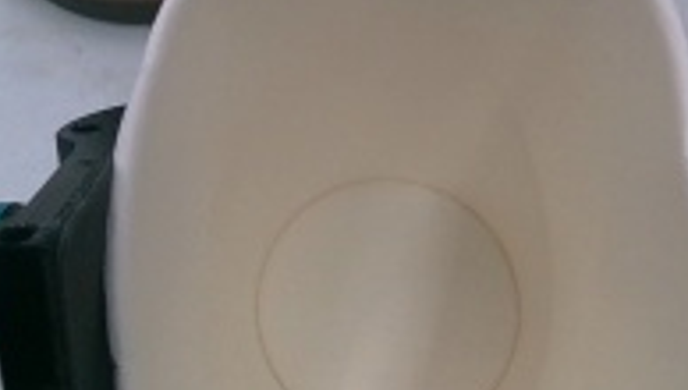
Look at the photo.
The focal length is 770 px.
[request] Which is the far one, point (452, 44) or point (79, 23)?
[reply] point (79, 23)
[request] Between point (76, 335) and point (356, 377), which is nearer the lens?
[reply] point (76, 335)
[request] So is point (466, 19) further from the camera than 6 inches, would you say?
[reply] no
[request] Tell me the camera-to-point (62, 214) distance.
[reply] 2.8 inches
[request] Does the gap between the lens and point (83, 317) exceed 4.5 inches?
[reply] no
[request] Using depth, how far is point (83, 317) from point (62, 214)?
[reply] 0.4 inches
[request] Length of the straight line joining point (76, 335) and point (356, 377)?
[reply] 2.8 inches
